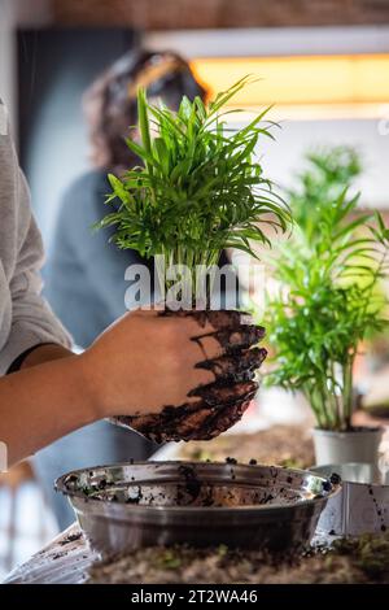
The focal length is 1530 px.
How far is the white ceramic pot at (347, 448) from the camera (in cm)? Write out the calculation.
Endpoints: (313, 445), (380, 443)
Actual span ≈ 8.7 cm
Apparent span = √((380 − 313)² + (445 − 443)²) = 67 px
Depth = focal length × actual span / apparent span = 1530 × 8.7 / 67 = 198.7 cm
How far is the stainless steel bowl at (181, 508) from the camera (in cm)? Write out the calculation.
Endpoints: (57, 489), (340, 481)
Actual span ≈ 26.5 cm
Apparent span = √((340 − 57)² + (489 − 481)²) = 283 px
Depth = focal length × actual span / apparent span = 1530 × 26.5 / 283 = 143.3 cm
